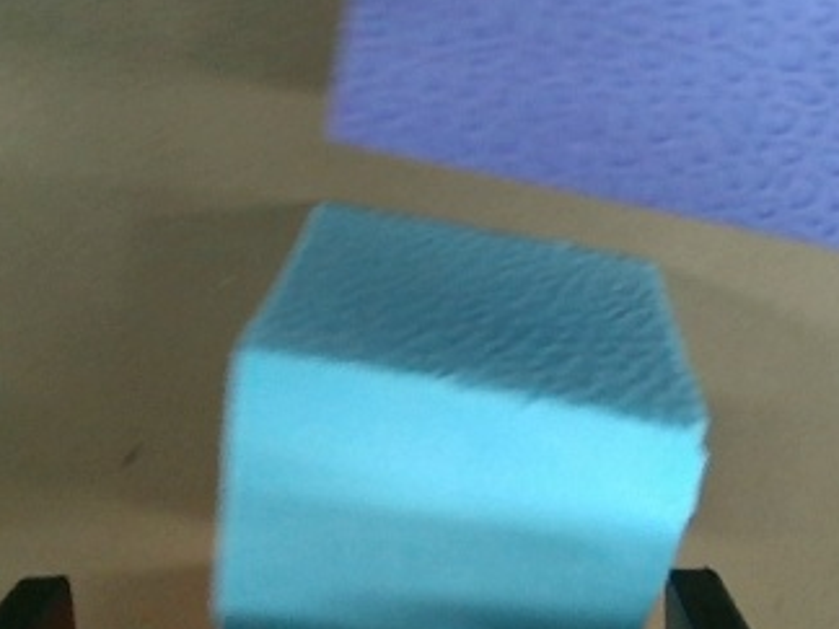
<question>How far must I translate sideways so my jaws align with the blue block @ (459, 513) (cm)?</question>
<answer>1.3 centimeters right</answer>
